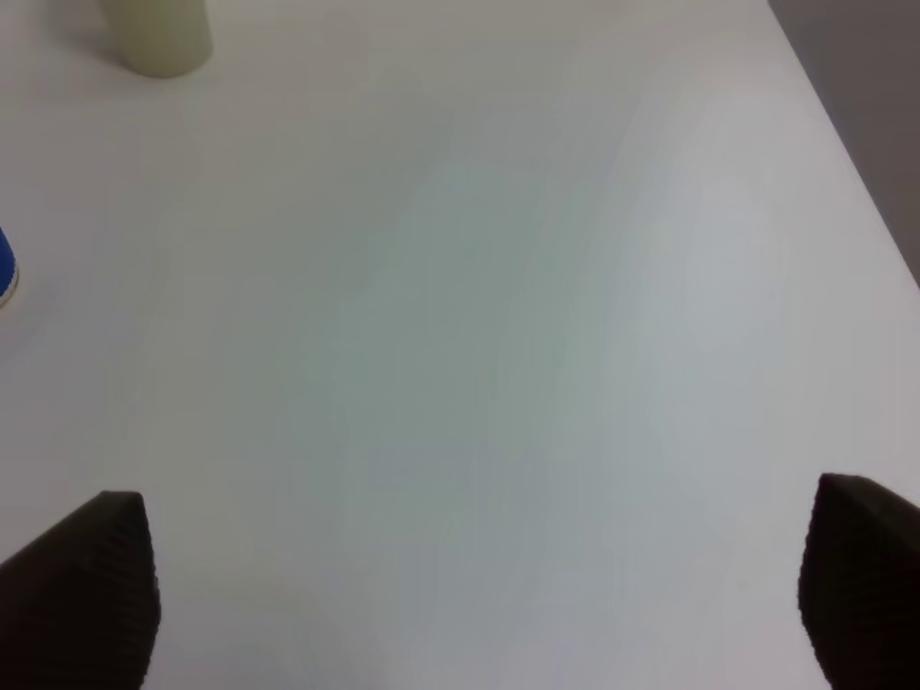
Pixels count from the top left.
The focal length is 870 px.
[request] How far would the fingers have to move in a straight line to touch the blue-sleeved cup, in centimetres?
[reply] approximately 35.2cm
